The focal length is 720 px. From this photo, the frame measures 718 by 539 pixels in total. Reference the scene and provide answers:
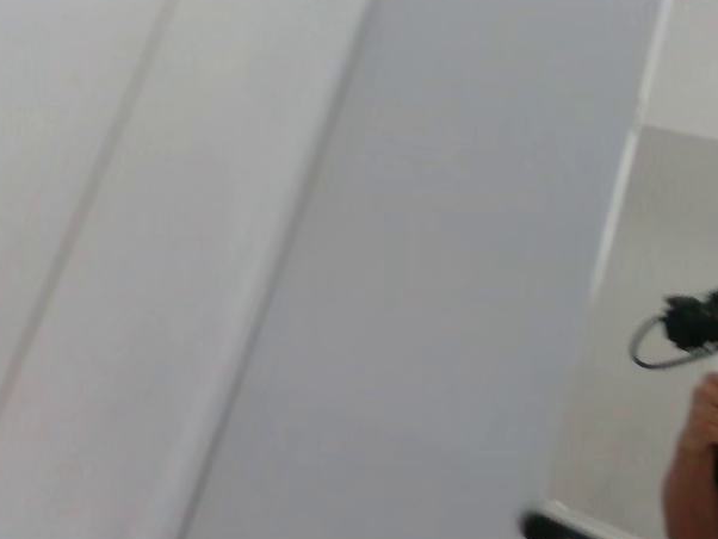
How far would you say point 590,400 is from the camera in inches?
63.98

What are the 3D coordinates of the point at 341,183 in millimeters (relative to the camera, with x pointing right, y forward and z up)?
(-23, 950, 113)

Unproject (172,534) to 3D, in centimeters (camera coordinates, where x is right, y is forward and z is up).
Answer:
(-22.4, 87.7, -31.9)

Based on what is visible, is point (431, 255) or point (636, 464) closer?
point (431, 255)

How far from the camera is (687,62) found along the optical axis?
1813mm

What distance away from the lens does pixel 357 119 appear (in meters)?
0.970

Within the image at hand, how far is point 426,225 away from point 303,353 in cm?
22.1

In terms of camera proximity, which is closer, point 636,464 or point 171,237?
point 171,237

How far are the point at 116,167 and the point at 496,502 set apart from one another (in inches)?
21.03

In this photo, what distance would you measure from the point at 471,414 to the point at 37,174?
53.2 centimetres

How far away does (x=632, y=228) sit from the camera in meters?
1.723

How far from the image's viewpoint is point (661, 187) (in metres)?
1.737

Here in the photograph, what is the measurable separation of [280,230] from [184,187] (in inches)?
9.63

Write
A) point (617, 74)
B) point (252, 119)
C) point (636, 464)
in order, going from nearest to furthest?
point (252, 119)
point (617, 74)
point (636, 464)

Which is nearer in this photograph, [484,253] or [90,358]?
[90,358]

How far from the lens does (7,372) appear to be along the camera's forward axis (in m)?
0.551

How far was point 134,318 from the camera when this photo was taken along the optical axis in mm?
692

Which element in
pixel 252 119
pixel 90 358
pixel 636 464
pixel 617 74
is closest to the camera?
pixel 90 358

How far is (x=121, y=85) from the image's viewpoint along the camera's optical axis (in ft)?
1.943

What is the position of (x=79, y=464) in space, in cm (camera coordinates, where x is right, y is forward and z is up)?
(-25.5, 66.6, -17.8)

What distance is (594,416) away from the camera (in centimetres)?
161.4

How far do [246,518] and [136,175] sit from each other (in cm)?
44.1

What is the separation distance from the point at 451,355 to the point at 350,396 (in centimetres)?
13.1
